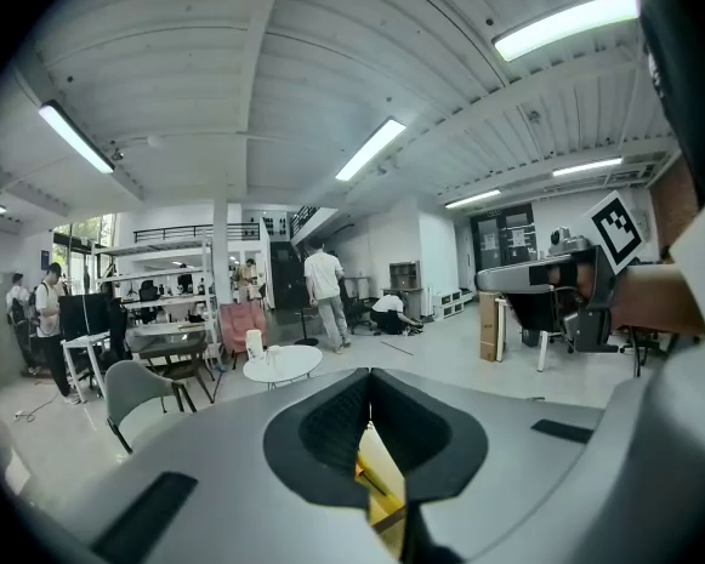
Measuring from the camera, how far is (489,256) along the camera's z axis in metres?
4.58

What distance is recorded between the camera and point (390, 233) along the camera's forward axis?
15.076 ft

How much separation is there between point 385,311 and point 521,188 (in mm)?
4037

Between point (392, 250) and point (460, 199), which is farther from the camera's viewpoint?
point (392, 250)

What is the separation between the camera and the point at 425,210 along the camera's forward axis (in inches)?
154.58

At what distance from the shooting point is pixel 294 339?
11.466ft

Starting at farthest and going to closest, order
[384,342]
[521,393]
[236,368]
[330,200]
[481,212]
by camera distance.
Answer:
[481,212], [330,200], [384,342], [236,368], [521,393]

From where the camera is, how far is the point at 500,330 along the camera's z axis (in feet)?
5.58

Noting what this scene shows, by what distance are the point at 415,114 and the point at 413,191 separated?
2.27m

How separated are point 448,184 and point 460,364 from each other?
11.614ft

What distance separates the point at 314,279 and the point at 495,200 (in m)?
4.86

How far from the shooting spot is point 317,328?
3.73 meters

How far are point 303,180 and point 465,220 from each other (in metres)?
4.71

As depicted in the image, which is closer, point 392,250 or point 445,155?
point 445,155

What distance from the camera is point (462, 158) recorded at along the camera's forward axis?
235.4 cm

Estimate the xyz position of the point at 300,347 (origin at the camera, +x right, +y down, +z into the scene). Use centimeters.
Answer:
(-39.6, 49.3, 132.6)

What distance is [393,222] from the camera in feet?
14.60

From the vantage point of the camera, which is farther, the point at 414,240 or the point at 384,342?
the point at 414,240

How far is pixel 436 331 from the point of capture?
3.08m

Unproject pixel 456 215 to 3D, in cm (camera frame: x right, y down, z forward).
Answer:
(298.5, -193.4, 461.1)

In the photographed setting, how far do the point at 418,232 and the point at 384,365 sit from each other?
116.66 inches

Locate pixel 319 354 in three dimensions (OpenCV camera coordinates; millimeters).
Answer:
(-223, 488, 1183)

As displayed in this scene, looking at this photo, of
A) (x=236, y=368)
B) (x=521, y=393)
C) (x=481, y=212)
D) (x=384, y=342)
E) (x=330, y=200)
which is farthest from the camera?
(x=481, y=212)
